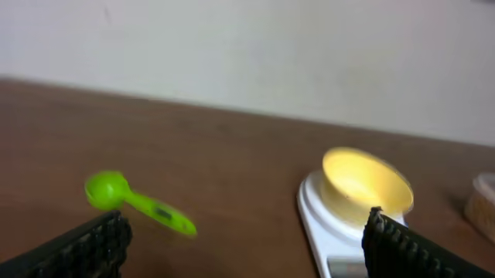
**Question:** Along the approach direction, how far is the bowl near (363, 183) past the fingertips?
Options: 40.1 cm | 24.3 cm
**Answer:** 24.3 cm

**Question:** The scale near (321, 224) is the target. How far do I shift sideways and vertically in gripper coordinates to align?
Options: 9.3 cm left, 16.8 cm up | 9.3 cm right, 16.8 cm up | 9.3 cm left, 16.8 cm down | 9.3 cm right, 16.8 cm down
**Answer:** 9.3 cm right, 16.8 cm down

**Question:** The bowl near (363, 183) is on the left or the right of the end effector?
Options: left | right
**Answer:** right

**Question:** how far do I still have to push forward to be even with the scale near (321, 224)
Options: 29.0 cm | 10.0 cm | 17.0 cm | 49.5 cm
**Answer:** 17.0 cm

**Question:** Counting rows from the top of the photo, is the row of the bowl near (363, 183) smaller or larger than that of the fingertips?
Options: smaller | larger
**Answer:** smaller

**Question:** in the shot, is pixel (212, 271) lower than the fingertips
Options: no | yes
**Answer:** yes

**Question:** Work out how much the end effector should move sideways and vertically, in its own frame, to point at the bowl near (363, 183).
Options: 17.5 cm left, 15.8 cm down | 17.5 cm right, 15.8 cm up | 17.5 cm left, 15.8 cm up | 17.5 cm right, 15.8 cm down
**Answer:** 17.5 cm right, 15.8 cm down

